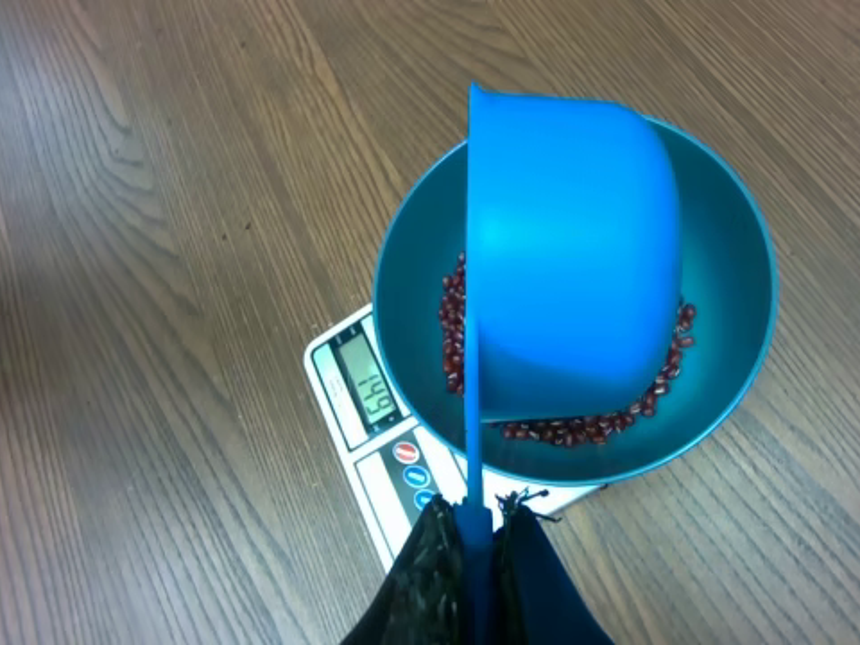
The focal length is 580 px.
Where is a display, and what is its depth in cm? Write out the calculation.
Pixel: (362, 368)
Edges: (352, 339), (381, 418)
Size in the image = sqrt((381 - 352)**2 + (418 - 339)**2) = 84 px
Actual size ~ 5.1 cm
Distance from the camera = focal length * actual size / size in the image = 580 * 5.1 / 84 = 35.2 cm
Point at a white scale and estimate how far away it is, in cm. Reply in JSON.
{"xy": [402, 466], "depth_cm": 31.9}
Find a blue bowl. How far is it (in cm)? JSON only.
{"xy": [728, 283], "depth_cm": 26.2}
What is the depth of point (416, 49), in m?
0.428
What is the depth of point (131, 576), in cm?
34.7
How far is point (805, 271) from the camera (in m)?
0.327
